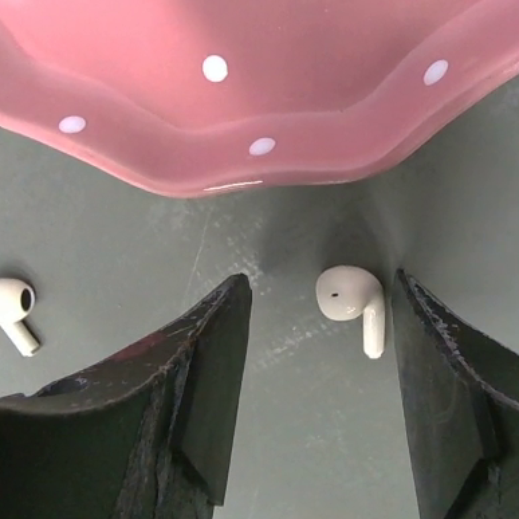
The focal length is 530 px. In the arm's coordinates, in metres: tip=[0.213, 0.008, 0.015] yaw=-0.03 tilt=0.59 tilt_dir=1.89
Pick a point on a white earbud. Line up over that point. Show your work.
White earbud: at (349, 290)
Where the gripper would land: (321, 284)
Gap right in the picture: about 0.008 m
Gap up in the picture: about -0.001 m
Picture right, in the arm's axes = (cos(yaw), sin(yaw)) = (cos(-0.03), sin(-0.03)) = (1.000, -0.030)
Picture up, in the arm's axes = (-sin(yaw), cos(yaw)) = (0.030, 1.000)
Move = gap right * picture right + gap up * picture up = 0.008 * (1.000, -0.030) + (-0.001) * (0.030, 1.000) = (0.008, -0.001) m
New position = tip + move = (0.213, 0.008) + (0.008, -0.001) = (0.221, 0.007) m
Length of the move = sqrt(0.008^2 + (-0.001)^2) = 0.008 m
Lined up before moving (within 0.02 m)? 0.008 < 0.02, so yes
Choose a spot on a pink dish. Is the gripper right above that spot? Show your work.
Pink dish: at (203, 40)
Where the gripper would land: (321, 284)
Gap right in the picture: about -0.028 m
Gap up in the picture: about 0.065 m
Picture right, in the arm's axes = (cos(yaw), sin(yaw)) = (cos(-0.03), sin(-0.03)) = (1.000, -0.030)
Picture up, in the arm's axes = (-sin(yaw), cos(yaw)) = (0.030, 1.000)
Move = gap right * picture right + gap up * picture up = -0.028 * (1.000, -0.030) + 0.065 * (0.030, 1.000) = (-0.026, 0.066) m
New position = tip + move = (0.213, 0.008) + (-0.026, 0.066) = (0.187, 0.074) m
Length of the move = sqrt((-0.026)^2 + 0.066^2) = 0.071 m
Lined up (within 0.02 m)? 0.071 >= 0.02, so no
